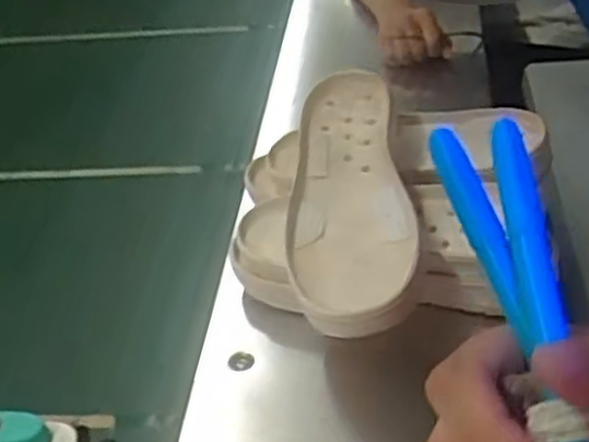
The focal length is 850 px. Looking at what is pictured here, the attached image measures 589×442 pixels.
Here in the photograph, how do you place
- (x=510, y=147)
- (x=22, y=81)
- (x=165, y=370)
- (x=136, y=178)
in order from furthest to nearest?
(x=22, y=81)
(x=136, y=178)
(x=165, y=370)
(x=510, y=147)

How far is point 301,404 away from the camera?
0.585 metres

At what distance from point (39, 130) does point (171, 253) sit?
804mm

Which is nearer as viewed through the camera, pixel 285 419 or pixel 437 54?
pixel 285 419

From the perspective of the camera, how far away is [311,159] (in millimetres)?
656

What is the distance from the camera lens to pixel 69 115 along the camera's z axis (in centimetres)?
146.3

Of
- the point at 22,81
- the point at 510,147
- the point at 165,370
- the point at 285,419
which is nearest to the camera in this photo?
the point at 510,147

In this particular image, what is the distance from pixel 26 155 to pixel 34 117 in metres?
0.131

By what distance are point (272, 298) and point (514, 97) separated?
488 mm

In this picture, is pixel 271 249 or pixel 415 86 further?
pixel 415 86

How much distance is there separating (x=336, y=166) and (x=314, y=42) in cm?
31.6

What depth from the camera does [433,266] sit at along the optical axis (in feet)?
1.979

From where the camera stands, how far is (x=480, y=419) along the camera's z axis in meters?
0.212

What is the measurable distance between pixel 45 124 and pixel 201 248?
791 millimetres

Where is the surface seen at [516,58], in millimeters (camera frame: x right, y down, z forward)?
(282, -207, 1057)

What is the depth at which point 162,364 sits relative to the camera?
776 millimetres

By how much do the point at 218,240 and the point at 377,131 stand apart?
22.6cm

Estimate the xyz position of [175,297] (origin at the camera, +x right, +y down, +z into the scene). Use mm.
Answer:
(-111, 71, 804)

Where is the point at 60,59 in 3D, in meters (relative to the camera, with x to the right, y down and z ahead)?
(-0.352, -0.244, 1.300)

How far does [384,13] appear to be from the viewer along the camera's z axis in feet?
3.001

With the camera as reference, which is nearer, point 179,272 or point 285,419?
point 285,419

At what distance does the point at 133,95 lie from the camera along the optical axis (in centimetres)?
134.5

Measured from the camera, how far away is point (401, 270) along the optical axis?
1.845 ft
